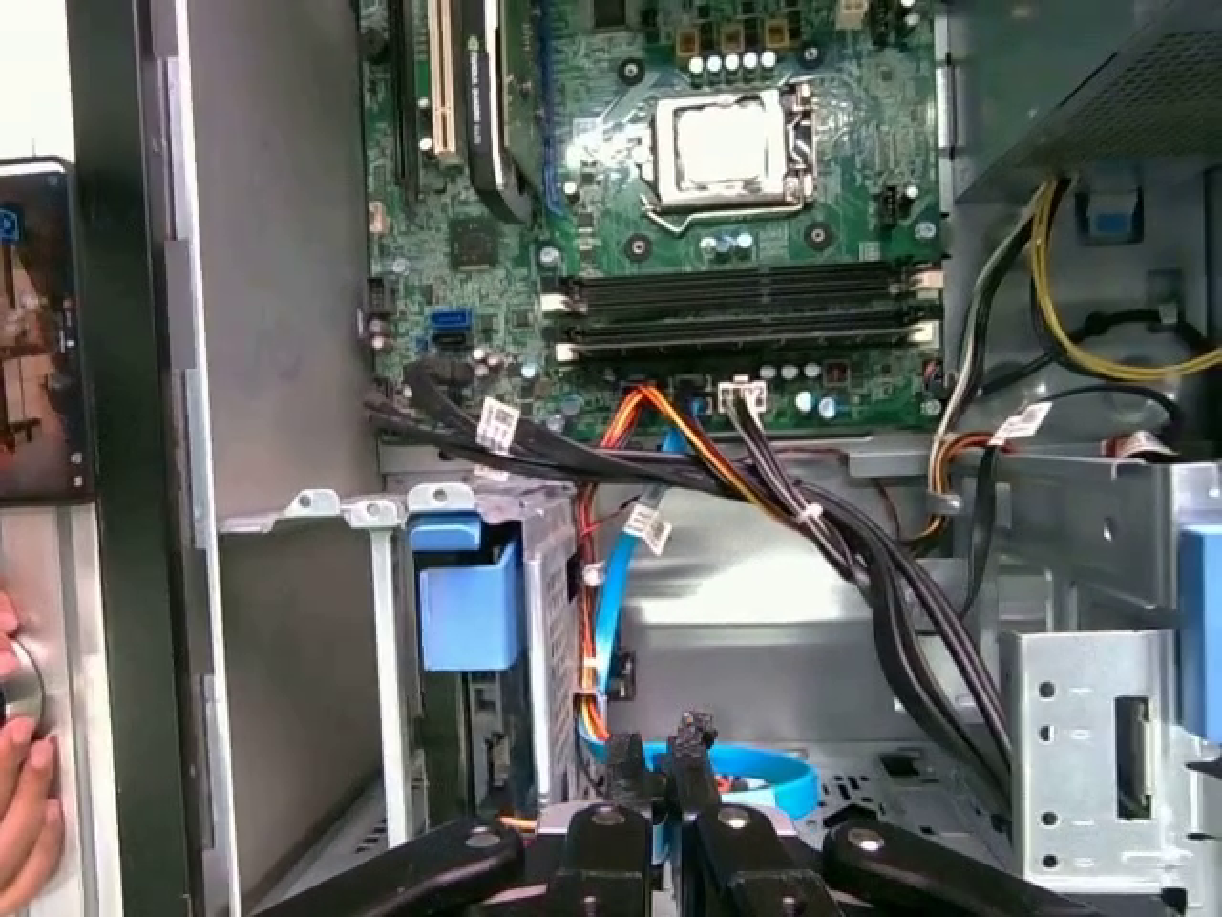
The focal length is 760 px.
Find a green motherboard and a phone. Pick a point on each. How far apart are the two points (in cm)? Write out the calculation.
Green motherboard: pixel (697, 214), depth ≈ 31.8 cm
Phone: pixel (44, 396), depth ≈ 36.1 cm
Gap across the image ≈ 31.9 cm
Depth gap = 36.1 - 31.8 = 4.3 cm
Straight-line distance = √(gap across the image² + depth gap²) = √(31.9² + 4.3²) = 32.2 cm
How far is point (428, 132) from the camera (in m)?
0.327
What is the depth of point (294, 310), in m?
0.274
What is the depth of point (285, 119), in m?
0.271
